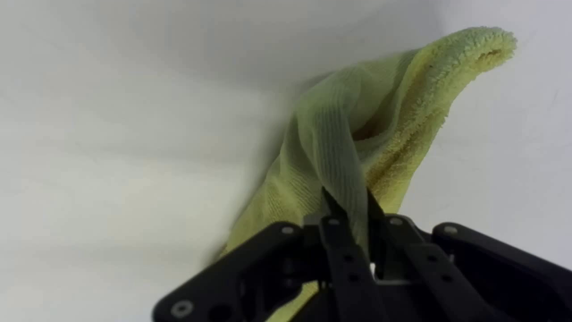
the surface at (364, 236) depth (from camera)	142 mm
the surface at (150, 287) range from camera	266 mm
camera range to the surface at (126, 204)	238 mm
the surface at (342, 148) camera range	156 mm
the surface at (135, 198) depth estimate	238 mm
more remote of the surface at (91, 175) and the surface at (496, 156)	the surface at (496, 156)
